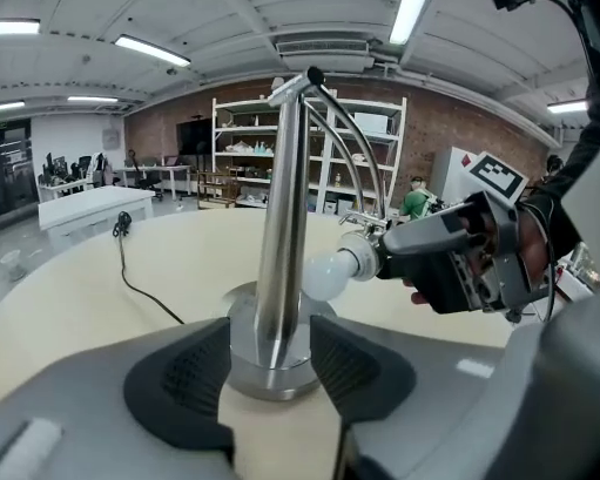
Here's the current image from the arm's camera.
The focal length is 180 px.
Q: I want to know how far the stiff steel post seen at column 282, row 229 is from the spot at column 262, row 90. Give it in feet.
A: 13.2
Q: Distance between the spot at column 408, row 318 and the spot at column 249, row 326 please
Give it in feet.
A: 0.8
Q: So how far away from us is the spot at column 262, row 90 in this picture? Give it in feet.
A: 9.2
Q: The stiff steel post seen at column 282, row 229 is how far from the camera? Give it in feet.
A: 0.4
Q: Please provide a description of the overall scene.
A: A metal lamp with a cylindrical post and a white bulb stands on a pale, rounded table, with dark gripper fingers in the foreground and another gripping device at the right. Behind the table is a spacious workshop-like room with white shelving, a brick wall, desks and fluorescent ceiling lights.
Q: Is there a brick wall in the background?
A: Yes, there is.
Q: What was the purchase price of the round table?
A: The photo cannot show that.
